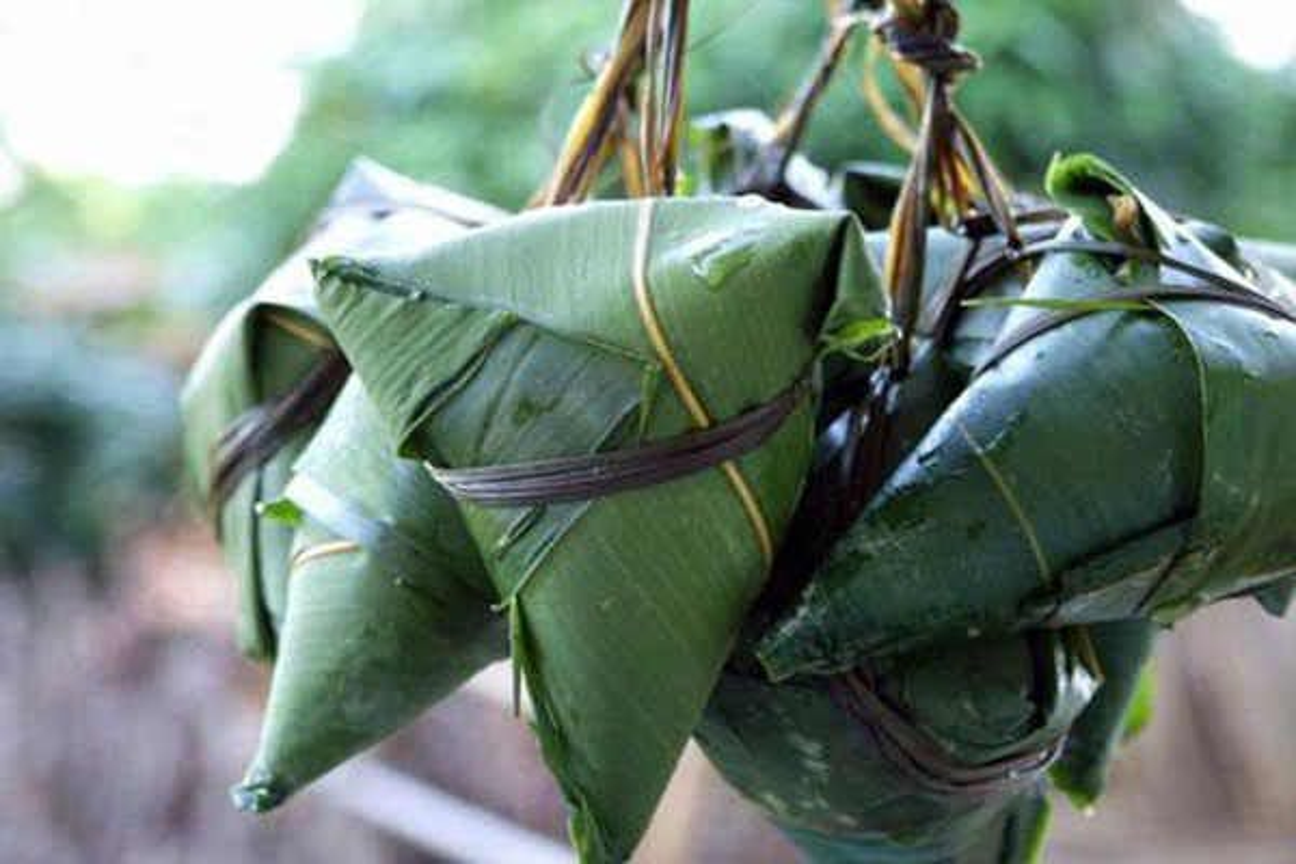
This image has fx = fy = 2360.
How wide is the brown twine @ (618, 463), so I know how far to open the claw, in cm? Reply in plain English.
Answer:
From the image, the width of the brown twine @ (618, 463) is estimated at 0.7 cm.
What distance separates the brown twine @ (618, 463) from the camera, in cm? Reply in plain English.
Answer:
From the viewpoint of this photo, the brown twine @ (618, 463) is 41.6 cm away.
